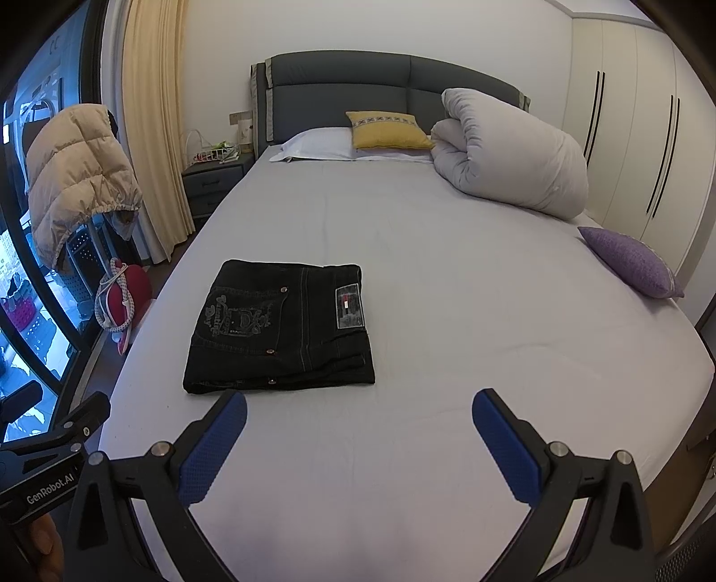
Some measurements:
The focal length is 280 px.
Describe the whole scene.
A bedroom is seen from behind a gripper with two dark, blue-padded jaws, facing a large bed with a pale sheet and a dark headboard. A folded black garment, a rolled duvet and some pillows are on the bed. Pale wardrobes stand on the right, while a curtain, a nightstand and a puffy beige jacket are on the left.

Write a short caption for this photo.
A folded black garment lies on a neatly covered bed in front of a two-jawed gripper.

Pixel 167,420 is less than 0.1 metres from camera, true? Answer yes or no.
no

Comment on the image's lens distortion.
The view is wide-angle, with curved lines and dark rounded corners typical of a fisheye lens.

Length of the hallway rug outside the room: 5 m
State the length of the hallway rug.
5 m

